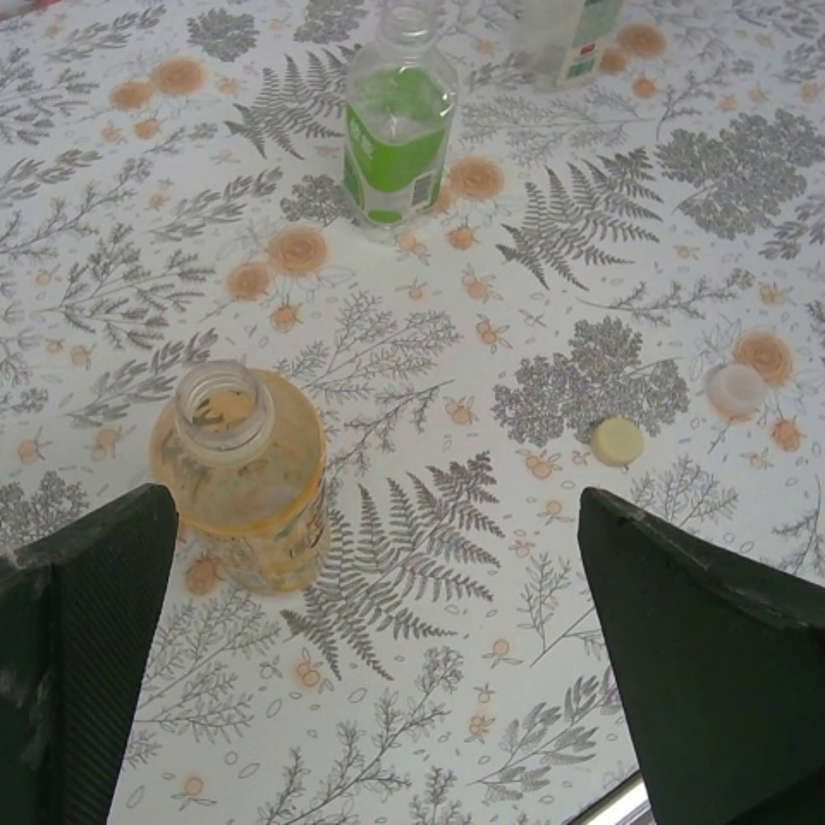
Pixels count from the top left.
Prompt: What distance is the amber-yellow bottle at <239, 437> from the robot's fingertips?
Response: Roughly 2.6 inches.

Prompt: Determine the axial distance between the fingertips and the short green-labelled bottle at <403, 85>.
Response: Roughly 11.6 inches.

Prompt: For the short green-labelled bottle at <403, 85>, what's the left/right correction for the gripper?
Response: Right: 0.6 inches.

Prompt: Left or right: which way must the jaws travel to line up with the yellowish cap at <617, 442>?
Response: Right.

